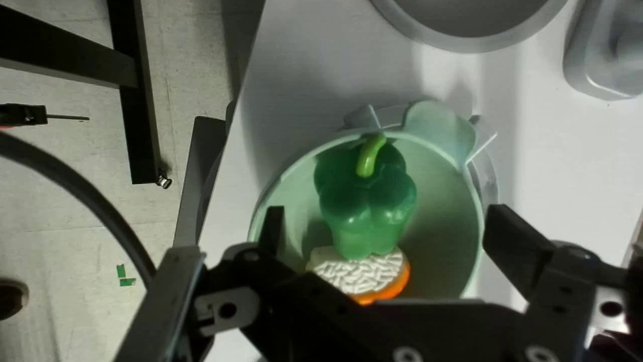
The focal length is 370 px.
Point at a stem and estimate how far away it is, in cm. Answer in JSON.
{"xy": [376, 141], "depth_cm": 16.2}
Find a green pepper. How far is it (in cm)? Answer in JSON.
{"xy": [364, 186], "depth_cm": 16.4}
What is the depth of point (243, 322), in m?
0.12
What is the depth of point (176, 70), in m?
1.06
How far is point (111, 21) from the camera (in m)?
0.99
